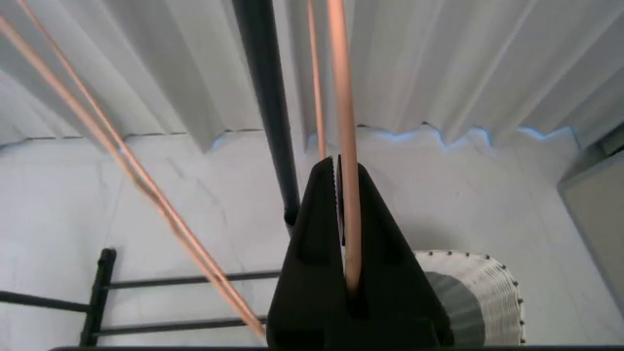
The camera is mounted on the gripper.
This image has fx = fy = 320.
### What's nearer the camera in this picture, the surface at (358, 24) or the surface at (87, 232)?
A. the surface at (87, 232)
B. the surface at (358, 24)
B

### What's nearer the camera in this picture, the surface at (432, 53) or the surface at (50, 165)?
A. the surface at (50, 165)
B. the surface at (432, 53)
B

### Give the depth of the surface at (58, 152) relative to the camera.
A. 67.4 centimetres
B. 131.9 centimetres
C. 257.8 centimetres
B

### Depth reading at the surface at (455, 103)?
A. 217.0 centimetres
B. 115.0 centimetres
B

